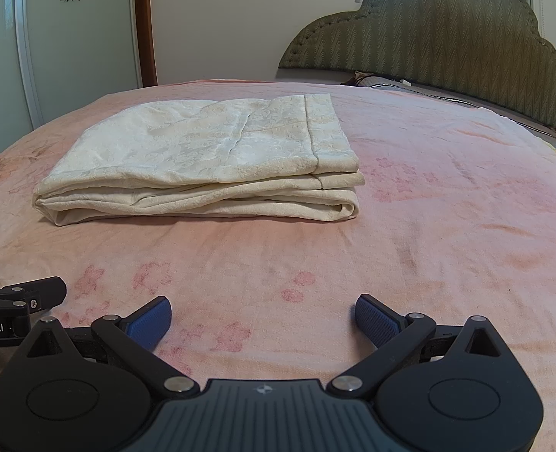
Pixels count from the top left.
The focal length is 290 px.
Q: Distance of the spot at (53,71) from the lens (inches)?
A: Approximately 28.3 in.
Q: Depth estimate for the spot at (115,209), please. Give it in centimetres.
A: 18.9 cm, roughly.
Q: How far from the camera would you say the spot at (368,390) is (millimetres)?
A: It's roughly 55 mm from the lens.
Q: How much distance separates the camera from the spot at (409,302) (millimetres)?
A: It's 148 mm away.
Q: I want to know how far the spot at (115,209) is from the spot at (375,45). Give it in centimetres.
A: Looks like 138.7 cm.
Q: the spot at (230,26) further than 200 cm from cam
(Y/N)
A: N
